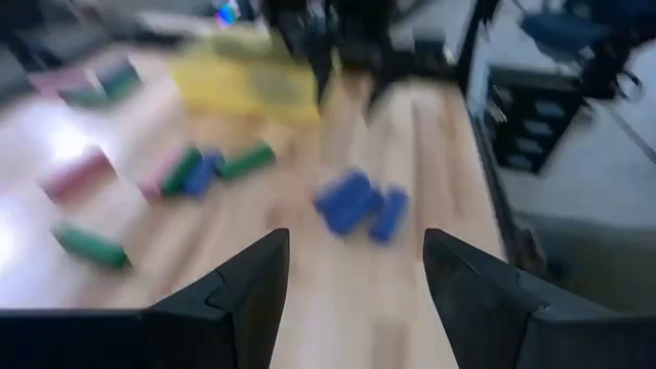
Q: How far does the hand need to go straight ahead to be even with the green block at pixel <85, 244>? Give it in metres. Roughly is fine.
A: 0.17 m.
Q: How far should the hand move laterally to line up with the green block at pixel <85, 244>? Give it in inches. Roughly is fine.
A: Left by 9 in.
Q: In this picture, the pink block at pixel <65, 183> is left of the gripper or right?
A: Left.
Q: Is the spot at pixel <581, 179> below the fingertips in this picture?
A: No.
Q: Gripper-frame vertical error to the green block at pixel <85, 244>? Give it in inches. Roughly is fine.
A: Down by 4 in.
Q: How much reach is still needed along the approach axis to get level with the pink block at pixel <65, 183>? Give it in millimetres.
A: 258 mm.
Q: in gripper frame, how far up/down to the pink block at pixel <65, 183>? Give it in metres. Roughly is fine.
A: Down by 0.07 m.
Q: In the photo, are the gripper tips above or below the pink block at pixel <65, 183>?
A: Below.
